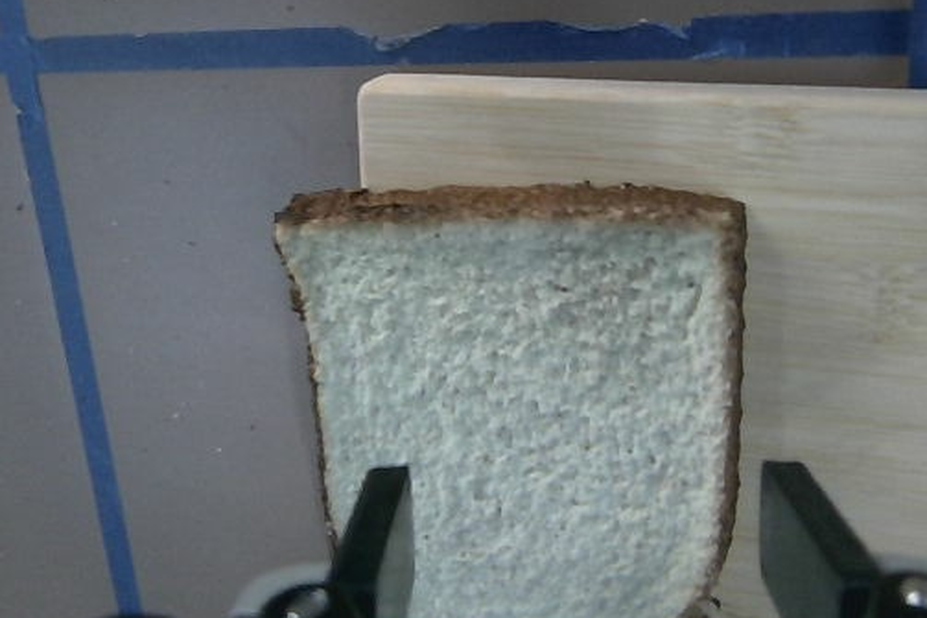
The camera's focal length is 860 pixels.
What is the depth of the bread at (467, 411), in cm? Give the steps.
Real span ≈ 9.9 cm
Endpoints: (317, 411), (739, 411)
Span in pixels = 739 - 317 = 422 px
Depth = focal length * real span / span in pixels = 860 * 9.9 / 422 = 20.2 cm
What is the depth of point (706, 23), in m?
0.198
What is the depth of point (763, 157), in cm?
19.0
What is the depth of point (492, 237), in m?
0.185
